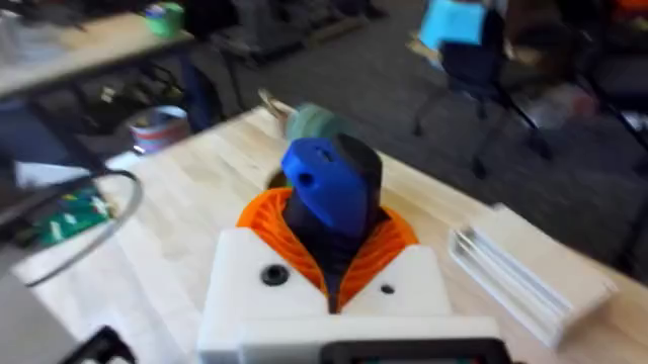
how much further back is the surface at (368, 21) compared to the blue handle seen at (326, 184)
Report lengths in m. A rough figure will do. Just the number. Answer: 4.8
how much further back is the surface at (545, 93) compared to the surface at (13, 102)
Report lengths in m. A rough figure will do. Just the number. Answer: 1.6
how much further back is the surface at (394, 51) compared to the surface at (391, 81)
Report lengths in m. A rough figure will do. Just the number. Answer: 0.6
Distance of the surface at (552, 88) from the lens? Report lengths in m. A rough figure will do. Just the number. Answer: 2.7
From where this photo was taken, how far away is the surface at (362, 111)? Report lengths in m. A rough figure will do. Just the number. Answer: 3.0
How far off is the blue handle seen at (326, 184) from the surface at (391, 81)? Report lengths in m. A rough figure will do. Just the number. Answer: 3.4
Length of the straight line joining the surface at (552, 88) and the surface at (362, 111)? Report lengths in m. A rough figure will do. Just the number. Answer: 1.4
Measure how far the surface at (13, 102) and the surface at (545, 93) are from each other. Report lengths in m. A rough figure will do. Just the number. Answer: 3.0
